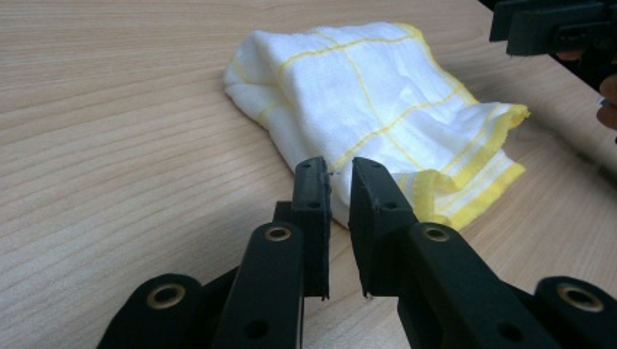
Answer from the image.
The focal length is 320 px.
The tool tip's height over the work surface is 3 centimeters.
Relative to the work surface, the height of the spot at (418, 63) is 3 centimeters.
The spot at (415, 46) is 3 centimeters above the work surface.
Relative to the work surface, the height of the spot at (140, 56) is 0 centimeters.
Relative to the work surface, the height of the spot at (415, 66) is 3 centimeters.
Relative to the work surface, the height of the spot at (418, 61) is 3 centimeters.
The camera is 12 centimeters above the work surface.
